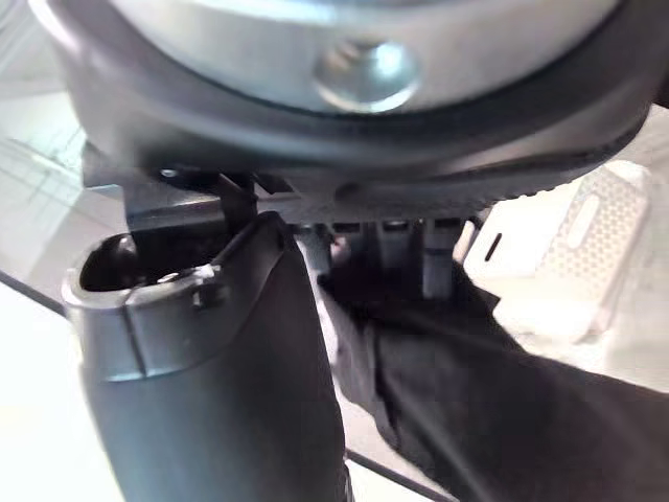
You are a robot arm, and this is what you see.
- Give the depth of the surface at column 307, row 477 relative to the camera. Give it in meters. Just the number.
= 0.077
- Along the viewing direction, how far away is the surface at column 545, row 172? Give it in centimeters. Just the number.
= 6.0
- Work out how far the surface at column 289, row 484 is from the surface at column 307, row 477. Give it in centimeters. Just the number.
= 0.5
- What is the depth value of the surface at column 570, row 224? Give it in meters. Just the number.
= 0.460
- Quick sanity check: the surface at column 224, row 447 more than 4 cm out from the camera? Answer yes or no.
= Yes
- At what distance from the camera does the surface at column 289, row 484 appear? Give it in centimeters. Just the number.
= 7.5
